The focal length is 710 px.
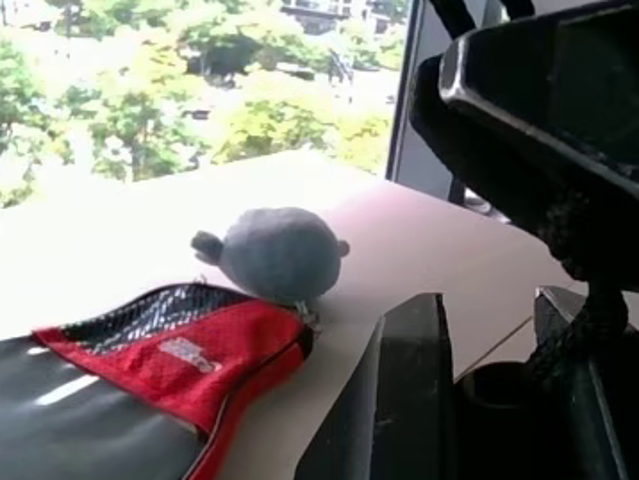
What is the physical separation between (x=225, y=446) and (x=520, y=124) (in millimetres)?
299

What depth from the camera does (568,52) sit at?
0.206 ft

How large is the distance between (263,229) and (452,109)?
38.8 cm

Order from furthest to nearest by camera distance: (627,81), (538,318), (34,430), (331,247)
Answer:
(331,247) → (34,430) → (538,318) → (627,81)

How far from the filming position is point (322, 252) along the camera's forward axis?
17.98 inches

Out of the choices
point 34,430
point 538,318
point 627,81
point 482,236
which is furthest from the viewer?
point 482,236

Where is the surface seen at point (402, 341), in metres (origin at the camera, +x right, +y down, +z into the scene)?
(0.010, 0.012, 0.082)

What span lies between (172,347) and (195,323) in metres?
0.024

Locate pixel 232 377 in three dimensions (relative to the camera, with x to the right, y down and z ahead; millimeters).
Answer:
(-43, 71, 366)

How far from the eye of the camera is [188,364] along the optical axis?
0.372m

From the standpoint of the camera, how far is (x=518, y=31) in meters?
0.064

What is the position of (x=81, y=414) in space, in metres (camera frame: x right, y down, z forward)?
(-0.109, 0.081, 0.338)

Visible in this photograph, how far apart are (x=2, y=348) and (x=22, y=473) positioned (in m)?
0.098

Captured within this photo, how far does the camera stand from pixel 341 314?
0.480 metres

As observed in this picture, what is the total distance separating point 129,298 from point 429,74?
421 millimetres

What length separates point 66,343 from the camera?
0.389 metres

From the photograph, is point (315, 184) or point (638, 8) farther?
point (315, 184)

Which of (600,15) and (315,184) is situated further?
(315,184)

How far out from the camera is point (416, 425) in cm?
6.6

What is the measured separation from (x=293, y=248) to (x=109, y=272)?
0.138 metres

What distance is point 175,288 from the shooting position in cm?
45.6

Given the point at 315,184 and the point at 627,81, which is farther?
the point at 315,184

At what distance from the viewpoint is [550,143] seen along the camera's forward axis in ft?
0.197
